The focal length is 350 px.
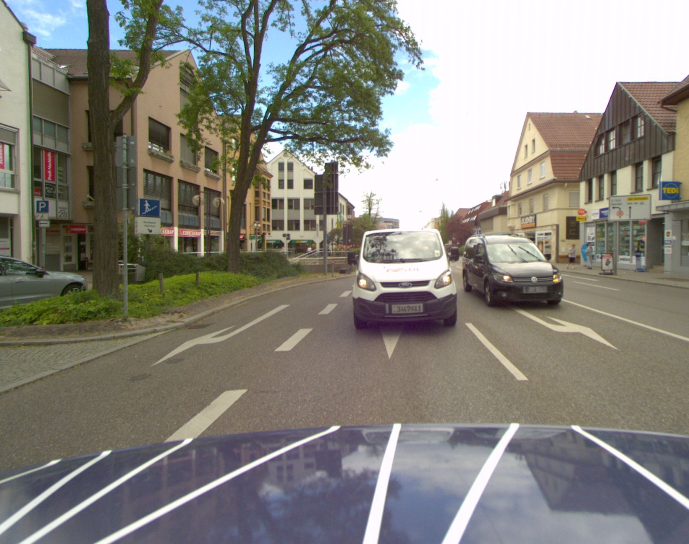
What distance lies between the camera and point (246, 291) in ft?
41.8

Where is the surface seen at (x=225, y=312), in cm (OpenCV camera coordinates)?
(-305, 104, 992)

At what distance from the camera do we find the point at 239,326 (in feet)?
28.0

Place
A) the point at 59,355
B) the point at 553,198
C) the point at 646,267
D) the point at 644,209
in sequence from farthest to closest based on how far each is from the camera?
the point at 553,198
the point at 646,267
the point at 644,209
the point at 59,355

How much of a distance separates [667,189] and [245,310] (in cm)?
1923

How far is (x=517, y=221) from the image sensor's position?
36.9 m

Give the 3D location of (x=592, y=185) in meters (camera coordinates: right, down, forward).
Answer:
(18.22, -6.33, 22.66)

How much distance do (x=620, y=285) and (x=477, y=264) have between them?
322 inches

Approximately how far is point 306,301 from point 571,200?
26755 mm

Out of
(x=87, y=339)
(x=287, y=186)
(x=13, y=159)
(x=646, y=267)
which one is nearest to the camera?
(x=87, y=339)

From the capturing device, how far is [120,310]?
798 cm

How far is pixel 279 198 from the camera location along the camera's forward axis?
186 feet

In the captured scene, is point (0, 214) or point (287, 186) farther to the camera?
point (287, 186)

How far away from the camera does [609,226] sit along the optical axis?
66.7 ft

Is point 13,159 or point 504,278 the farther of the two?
point 13,159

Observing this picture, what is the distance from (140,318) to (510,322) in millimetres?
7993

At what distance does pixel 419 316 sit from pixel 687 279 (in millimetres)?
15910

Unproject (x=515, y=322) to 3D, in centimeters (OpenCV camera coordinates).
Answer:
(360, 106, 689)

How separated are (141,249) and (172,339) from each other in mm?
13240

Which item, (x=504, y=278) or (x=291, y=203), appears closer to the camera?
(x=504, y=278)

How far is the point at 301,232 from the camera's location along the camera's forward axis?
56857mm

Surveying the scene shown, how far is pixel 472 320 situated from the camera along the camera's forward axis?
288 inches

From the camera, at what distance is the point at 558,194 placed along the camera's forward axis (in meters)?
26.9
